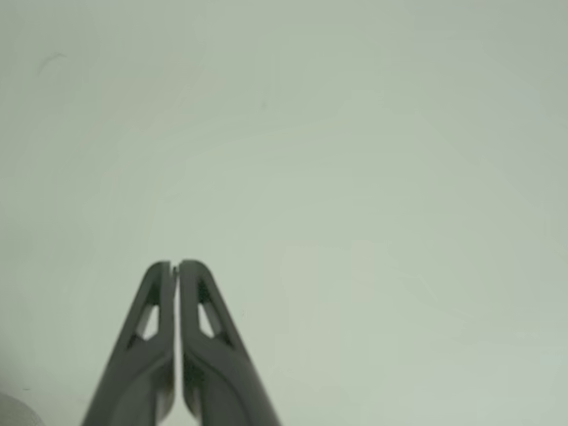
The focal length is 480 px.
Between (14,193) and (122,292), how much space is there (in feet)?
0.703

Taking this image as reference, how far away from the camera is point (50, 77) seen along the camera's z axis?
19.63 inches

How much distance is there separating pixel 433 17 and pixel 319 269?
344mm

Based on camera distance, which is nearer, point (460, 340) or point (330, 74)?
point (330, 74)

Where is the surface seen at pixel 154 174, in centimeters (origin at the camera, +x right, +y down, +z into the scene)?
(-16.1, -4.9, 58.7)

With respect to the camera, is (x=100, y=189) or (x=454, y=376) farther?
(x=454, y=376)

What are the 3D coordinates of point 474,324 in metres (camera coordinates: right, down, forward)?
(0.291, 0.177, 0.827)

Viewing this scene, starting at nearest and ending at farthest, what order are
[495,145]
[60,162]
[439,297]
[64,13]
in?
[64,13] < [60,162] < [495,145] < [439,297]

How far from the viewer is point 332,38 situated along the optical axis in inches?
21.76

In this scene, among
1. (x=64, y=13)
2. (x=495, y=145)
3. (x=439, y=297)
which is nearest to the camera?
(x=64, y=13)

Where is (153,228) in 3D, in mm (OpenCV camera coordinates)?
(-174, 20, 625)

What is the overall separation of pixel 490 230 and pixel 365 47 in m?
0.326

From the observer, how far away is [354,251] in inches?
27.93

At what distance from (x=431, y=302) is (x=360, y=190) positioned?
241 millimetres

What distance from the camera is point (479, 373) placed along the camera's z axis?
2.933 feet

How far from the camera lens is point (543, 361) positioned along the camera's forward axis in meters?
0.903

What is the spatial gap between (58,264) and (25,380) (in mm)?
265

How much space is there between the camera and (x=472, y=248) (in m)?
0.745

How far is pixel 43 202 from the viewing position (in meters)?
0.571

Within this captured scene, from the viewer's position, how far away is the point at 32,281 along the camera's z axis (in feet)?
2.063

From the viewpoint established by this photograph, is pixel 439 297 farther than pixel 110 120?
Yes

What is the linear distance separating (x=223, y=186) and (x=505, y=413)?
2.364 ft

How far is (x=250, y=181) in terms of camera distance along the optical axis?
620 mm
